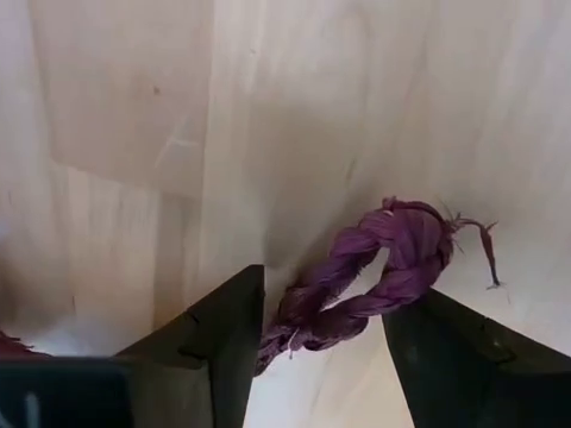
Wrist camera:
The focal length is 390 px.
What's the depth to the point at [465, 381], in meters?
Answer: 0.063 meters
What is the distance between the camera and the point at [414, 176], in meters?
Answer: 0.097 meters
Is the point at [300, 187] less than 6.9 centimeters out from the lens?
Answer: No
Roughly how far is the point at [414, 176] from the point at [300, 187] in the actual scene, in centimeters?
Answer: 2.9 centimeters
